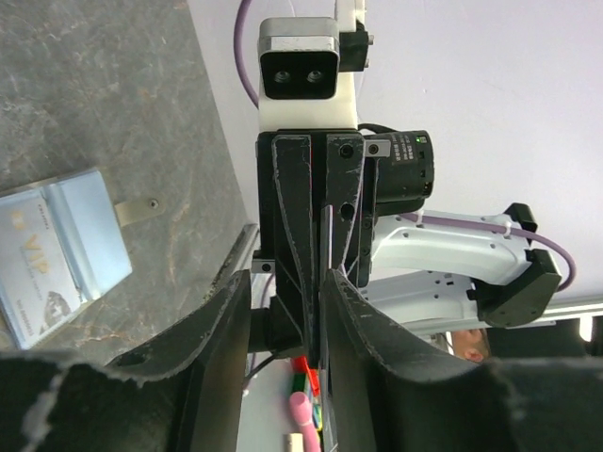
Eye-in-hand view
The real-world distance between the spot at pixel x=436, y=173 and the spot at pixel x=176, y=153 is approximately nineteen inches.
From where the picture was taken, the spot at pixel x=436, y=173 is about thirty inches away.
Of the spot at pixel x=15, y=234 and the spot at pixel x=448, y=186, the one in front from the camera's view is the spot at pixel x=15, y=234.
